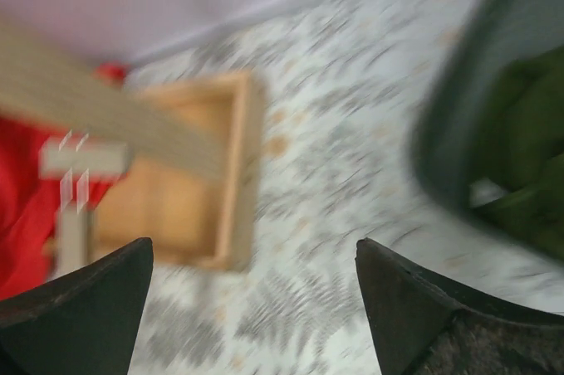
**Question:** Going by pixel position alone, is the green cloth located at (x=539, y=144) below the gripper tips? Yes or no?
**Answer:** no

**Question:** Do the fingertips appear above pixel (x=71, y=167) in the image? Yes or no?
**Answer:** no

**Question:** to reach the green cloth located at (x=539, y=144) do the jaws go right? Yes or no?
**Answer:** yes

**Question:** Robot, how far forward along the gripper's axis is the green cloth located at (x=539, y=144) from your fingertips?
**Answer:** about 14.1 centimetres

